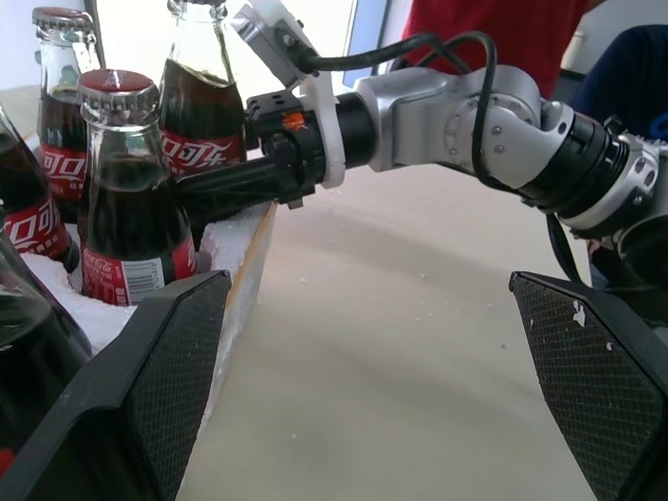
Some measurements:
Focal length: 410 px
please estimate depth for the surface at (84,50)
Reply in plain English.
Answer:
22.9 cm or so.
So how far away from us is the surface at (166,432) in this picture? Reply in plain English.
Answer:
I'd say 6.6 cm.
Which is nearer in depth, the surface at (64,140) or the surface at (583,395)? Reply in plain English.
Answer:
It looks like the surface at (583,395) is nearer.
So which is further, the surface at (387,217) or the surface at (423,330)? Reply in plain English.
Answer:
The surface at (387,217) is the more distant one.
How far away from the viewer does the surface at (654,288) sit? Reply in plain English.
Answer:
That's 26.2 cm.
